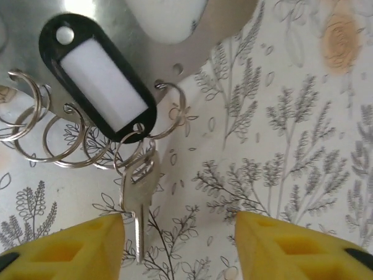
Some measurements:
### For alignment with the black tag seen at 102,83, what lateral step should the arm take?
Left: 2.7 centimetres.

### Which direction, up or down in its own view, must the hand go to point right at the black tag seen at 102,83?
Up.

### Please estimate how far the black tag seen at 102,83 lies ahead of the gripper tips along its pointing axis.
Approximately 1.2 centimetres.

